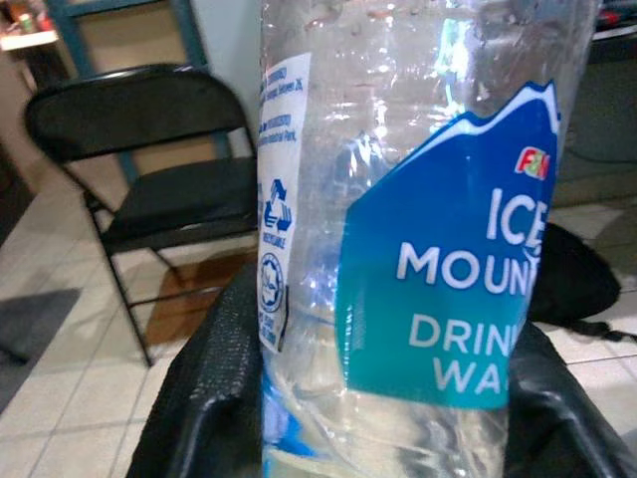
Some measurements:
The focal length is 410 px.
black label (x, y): Not in this picture
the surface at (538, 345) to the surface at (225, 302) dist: 0.054 m
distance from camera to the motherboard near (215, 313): Not in view
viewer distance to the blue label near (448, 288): 0.058 m
